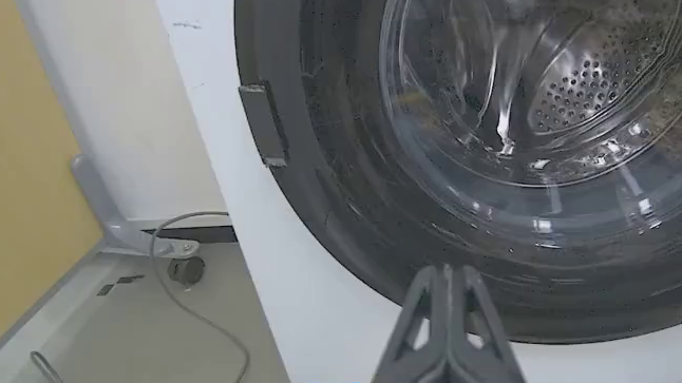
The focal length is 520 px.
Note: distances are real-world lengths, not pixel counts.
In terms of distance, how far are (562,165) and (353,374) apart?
324 millimetres

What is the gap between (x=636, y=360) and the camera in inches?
19.42

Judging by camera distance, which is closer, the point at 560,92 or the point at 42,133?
the point at 560,92

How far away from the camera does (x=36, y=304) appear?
1.01 m

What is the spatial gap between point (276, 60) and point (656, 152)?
324 mm

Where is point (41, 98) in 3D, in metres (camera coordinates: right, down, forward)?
(-0.510, -0.156, 1.038)

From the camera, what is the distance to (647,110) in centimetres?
41.1

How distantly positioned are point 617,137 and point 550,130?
6.0 cm

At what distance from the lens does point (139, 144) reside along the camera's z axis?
1.13m

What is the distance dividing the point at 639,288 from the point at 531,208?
12.2 cm

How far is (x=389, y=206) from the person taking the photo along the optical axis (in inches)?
17.40

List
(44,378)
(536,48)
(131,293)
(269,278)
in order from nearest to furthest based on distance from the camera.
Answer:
(536,48), (269,278), (44,378), (131,293)

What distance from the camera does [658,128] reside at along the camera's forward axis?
41.2 centimetres

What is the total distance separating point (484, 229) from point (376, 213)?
10.1 centimetres

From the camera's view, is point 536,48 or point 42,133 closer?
point 536,48

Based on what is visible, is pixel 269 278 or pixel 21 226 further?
pixel 21 226

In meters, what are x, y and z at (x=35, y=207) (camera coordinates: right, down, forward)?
(-0.520, 0.032, 1.017)

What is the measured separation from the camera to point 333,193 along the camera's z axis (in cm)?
43.3

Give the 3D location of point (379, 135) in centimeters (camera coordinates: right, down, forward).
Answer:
(3.1, -4.5, 43.5)

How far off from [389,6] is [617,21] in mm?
179

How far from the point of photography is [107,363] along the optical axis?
3.119ft

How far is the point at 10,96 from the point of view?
3.216 feet

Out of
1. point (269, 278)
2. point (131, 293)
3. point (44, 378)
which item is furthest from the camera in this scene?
point (131, 293)
